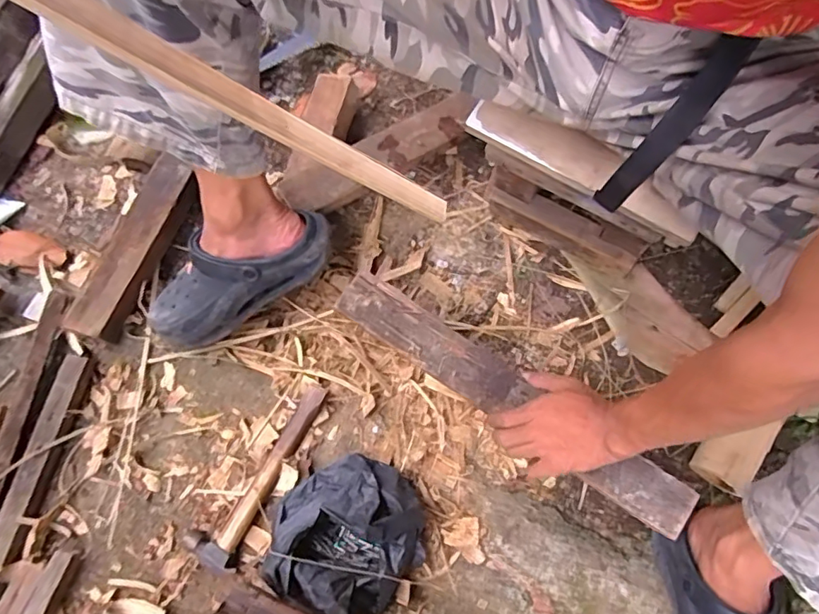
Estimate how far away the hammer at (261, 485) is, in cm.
66.9
